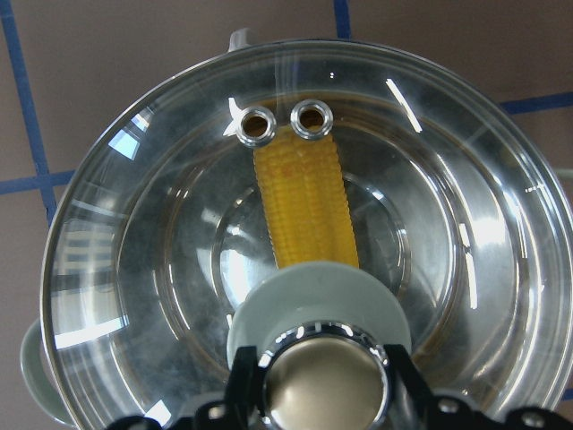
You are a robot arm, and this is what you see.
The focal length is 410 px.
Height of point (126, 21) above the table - 0 cm
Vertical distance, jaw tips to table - 17 cm
